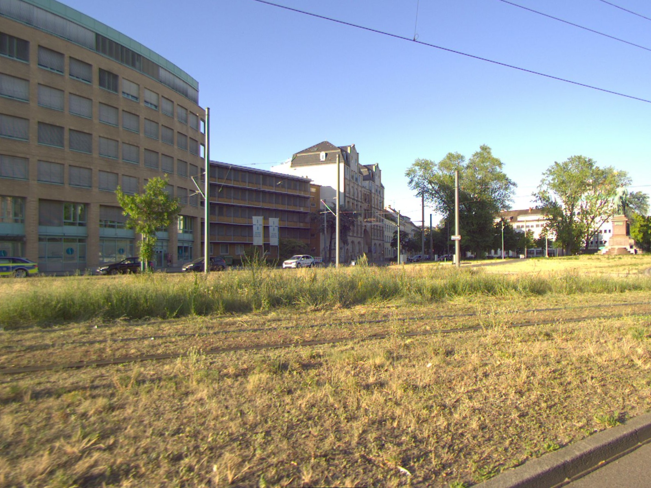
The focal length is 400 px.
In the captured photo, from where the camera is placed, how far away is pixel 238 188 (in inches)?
2789

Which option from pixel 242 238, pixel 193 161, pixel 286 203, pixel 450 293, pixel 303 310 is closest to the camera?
pixel 303 310

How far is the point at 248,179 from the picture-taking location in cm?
7236

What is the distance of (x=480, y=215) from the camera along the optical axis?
238 ft

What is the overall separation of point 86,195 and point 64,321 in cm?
3981

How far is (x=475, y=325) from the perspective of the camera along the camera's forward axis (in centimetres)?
748

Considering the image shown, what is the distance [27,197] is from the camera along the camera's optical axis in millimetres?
37977

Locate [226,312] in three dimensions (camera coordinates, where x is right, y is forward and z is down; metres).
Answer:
(-2.27, 9.25, 1.51)

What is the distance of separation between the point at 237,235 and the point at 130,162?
25947 mm

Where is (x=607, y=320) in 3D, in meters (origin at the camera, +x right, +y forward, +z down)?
(5.55, 7.75, 1.45)

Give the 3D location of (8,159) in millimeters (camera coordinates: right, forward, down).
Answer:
(-28715, 37146, -7395)

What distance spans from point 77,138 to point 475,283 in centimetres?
4357

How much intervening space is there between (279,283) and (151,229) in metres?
9.33

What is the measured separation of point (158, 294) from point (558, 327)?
26.6 feet

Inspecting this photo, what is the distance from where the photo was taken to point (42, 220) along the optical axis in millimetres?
39497

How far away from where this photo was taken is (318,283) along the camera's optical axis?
38.7 feet

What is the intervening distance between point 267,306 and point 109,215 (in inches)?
1657

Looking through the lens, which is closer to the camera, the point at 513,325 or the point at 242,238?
the point at 513,325

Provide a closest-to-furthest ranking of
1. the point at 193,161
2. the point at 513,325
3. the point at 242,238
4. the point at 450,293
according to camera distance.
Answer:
1. the point at 513,325
2. the point at 450,293
3. the point at 193,161
4. the point at 242,238

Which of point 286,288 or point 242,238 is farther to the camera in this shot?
point 242,238

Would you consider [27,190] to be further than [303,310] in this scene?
Yes

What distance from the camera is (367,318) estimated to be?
335 inches

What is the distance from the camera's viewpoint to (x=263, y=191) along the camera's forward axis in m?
75.1
